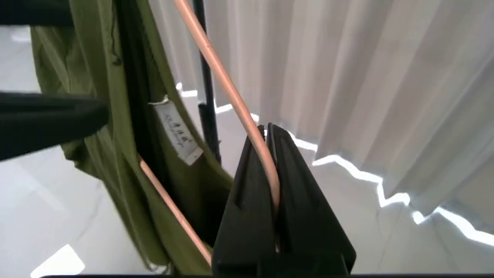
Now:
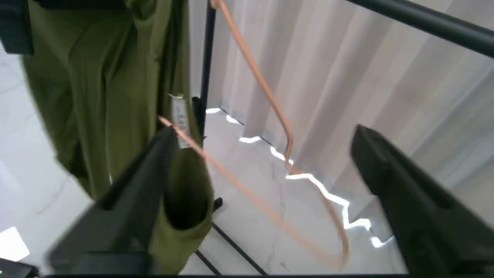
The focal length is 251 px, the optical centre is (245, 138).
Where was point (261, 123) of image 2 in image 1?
[275, 112]
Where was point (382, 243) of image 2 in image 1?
[424, 218]
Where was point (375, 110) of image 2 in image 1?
[396, 79]
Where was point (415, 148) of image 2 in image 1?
[448, 113]
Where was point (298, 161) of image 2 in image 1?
[321, 145]
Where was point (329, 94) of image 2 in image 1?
[343, 71]
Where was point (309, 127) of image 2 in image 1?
[327, 108]
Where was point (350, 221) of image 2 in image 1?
[386, 197]
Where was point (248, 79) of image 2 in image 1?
[255, 71]
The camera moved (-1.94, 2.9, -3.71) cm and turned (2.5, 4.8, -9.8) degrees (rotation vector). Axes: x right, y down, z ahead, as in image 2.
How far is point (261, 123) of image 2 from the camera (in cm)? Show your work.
Match in image 1: (275, 112)
Lens distortion: small
With the camera's turn undone = (275, 112) rotated by (-2.5, -4.8, 9.8) degrees = (257, 127)
Disparity in x = 257 - 261 = -4 px, too small to triangulate
Depth: about 164.4 cm
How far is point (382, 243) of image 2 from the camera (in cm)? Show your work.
Match in image 1: (424, 218)
Lens distortion: small
With the camera's turn undone = (424, 218) rotated by (-2.5, -4.8, 9.8) degrees = (381, 252)
Disparity in y = 252 - 243 = 9 px, too small to triangulate
Depth: about 132.1 cm
